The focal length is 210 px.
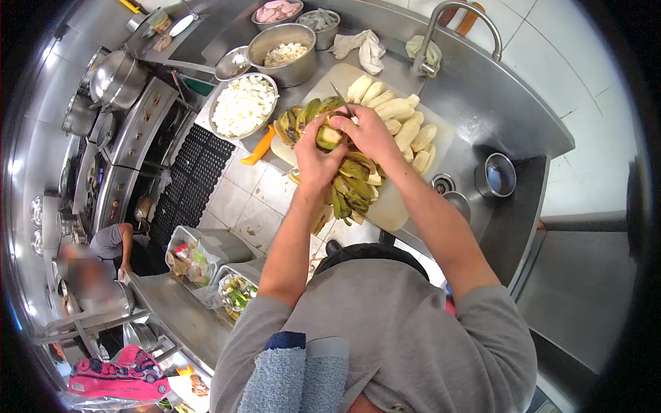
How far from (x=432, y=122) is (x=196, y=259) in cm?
117.2

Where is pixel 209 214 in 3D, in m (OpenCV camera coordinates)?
(-0.836, 0.040, 1.439)

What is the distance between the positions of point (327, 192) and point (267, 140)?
0.217m

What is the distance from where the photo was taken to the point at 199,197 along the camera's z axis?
1.462 metres

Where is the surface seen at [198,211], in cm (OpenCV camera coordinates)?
(-94.6, 2.2, 144.7)

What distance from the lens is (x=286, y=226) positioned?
379 millimetres

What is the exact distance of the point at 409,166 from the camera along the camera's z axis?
312 mm

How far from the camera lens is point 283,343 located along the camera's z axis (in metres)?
0.161

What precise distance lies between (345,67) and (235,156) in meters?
1.152

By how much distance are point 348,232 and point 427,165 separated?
35.25 inches

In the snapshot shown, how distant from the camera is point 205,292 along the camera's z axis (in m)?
0.896

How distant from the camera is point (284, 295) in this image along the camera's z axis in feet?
1.155

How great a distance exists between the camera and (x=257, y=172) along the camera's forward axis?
1.416 metres

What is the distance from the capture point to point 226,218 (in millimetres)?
1419

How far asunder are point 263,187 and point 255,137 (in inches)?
34.20

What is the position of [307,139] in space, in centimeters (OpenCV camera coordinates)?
(-2.2, -11.7, 34.2)

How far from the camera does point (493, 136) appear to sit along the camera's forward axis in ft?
1.882

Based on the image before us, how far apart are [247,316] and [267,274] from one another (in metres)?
0.092
